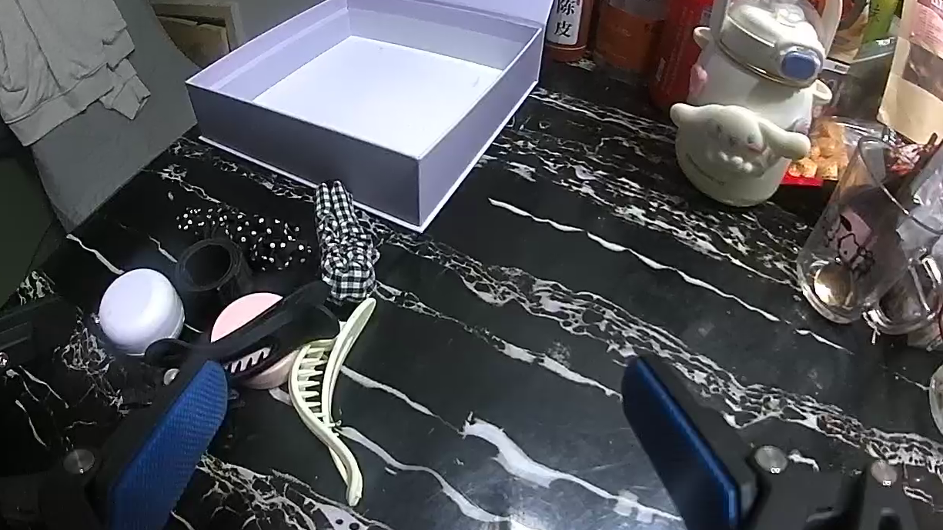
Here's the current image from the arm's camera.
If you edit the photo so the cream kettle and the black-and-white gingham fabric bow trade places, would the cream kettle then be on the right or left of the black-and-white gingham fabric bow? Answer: Left.
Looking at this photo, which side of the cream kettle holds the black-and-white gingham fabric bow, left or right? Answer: Left.
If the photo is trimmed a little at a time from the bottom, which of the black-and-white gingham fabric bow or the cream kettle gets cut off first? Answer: The black-and-white gingham fabric bow.
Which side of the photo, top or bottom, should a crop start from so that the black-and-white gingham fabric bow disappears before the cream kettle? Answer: Bottom.
